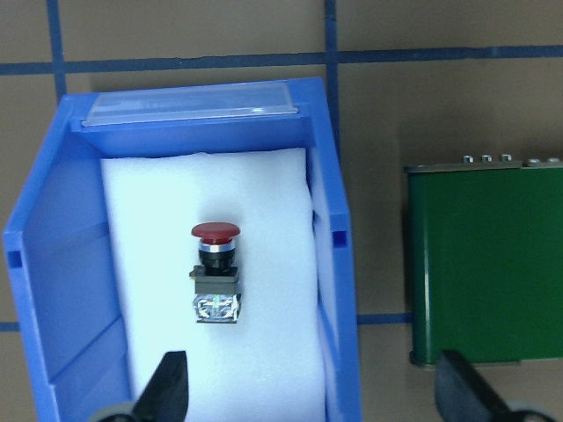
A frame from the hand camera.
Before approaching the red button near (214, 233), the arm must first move 7 centimetres left and 2 centimetres up.
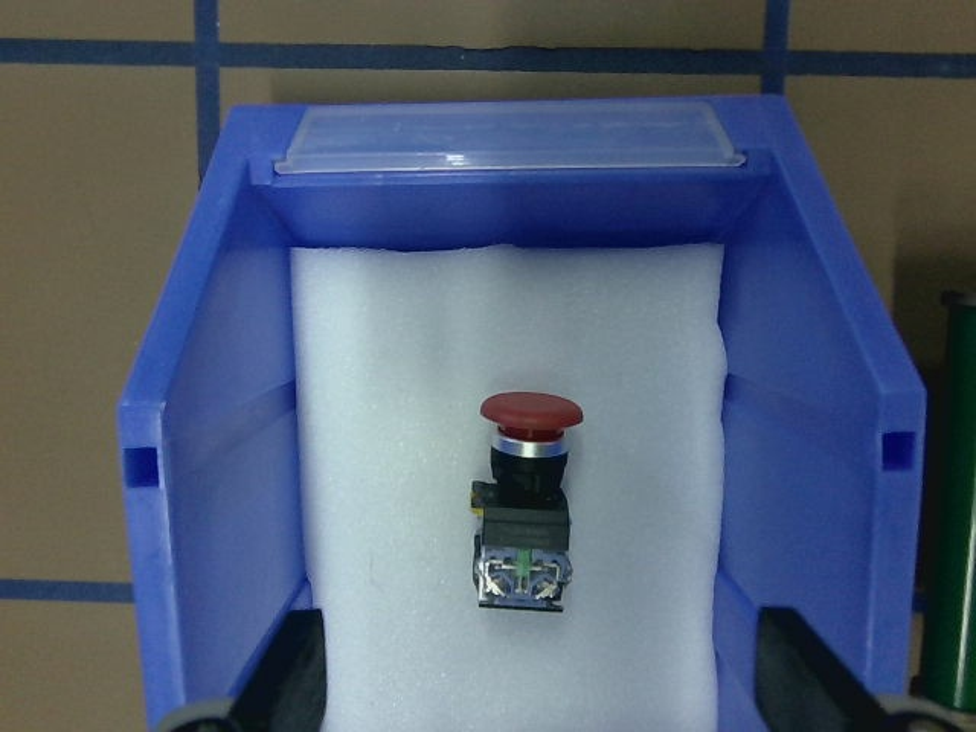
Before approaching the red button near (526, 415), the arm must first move 0 centimetres left and 3 centimetres up.
